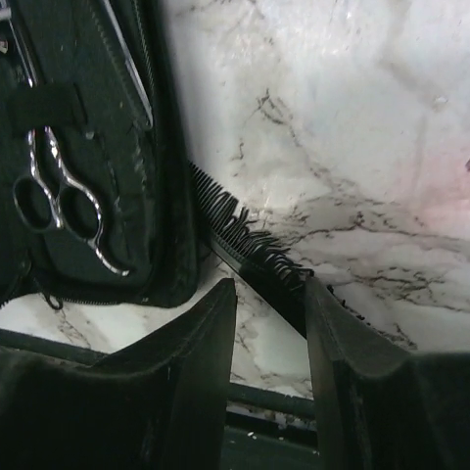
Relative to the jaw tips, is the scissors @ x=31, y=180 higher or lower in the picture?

higher

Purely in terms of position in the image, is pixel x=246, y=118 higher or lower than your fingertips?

higher

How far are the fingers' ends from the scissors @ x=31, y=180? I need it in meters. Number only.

0.113

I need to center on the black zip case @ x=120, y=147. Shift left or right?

left

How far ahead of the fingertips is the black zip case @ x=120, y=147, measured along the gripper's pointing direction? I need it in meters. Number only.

0.038

